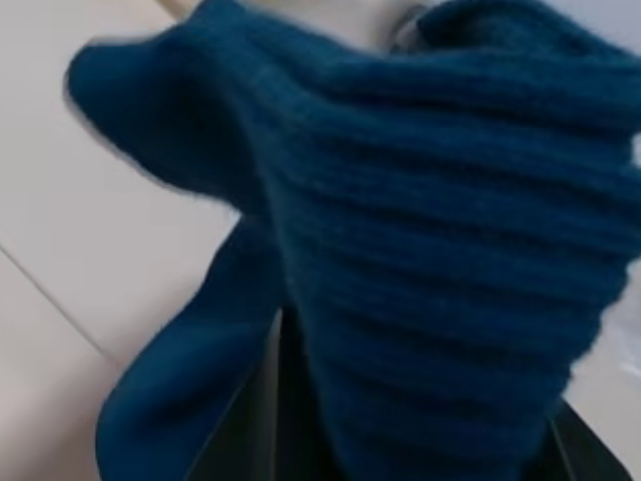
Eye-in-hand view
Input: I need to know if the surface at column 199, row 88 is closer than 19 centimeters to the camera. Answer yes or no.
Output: yes
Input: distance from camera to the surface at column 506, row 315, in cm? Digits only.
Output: 5.8
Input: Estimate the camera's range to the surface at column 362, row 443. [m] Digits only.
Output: 0.061
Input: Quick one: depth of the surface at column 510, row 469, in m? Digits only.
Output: 0.061
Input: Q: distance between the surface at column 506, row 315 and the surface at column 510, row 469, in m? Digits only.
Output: 0.012
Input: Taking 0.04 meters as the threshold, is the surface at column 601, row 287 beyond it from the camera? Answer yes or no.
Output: yes
